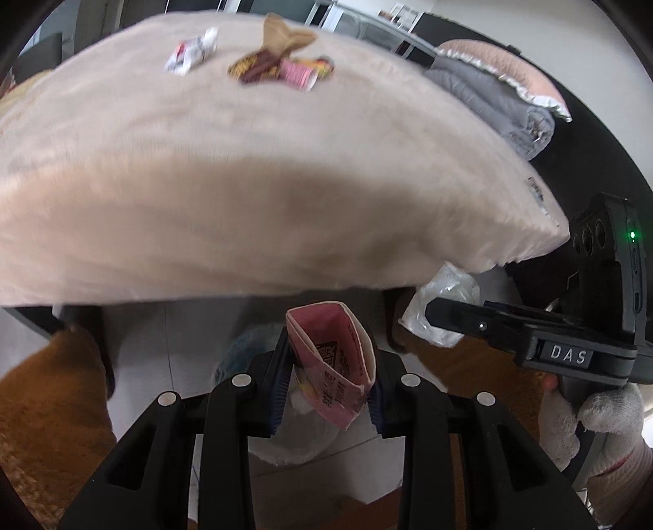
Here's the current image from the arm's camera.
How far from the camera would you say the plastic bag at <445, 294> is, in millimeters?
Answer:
151
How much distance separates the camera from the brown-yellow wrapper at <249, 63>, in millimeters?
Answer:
199
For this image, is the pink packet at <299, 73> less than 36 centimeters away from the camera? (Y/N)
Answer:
Y
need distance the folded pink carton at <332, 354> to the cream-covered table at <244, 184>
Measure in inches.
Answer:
4.7
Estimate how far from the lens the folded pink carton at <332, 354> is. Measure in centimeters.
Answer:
9.9
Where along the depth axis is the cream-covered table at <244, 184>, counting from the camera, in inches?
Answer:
6.0
